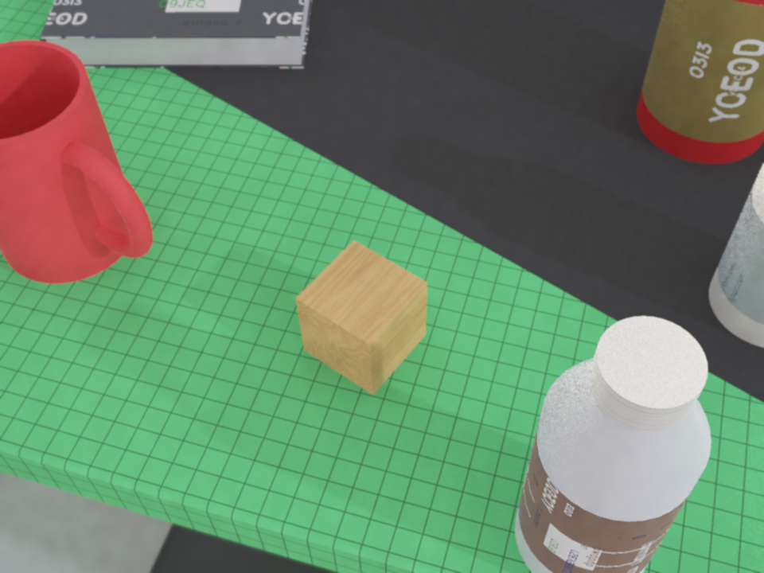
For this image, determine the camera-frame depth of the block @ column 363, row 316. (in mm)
362 millimeters
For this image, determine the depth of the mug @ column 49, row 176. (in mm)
374 millimeters
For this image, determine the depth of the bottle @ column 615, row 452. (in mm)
256 millimeters
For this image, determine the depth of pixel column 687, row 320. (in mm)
404 millimeters
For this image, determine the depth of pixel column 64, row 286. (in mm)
424 millimeters
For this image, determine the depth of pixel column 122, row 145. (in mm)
481 millimeters
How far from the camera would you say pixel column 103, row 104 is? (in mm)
501 millimeters
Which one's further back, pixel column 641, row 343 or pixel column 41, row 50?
pixel column 41, row 50
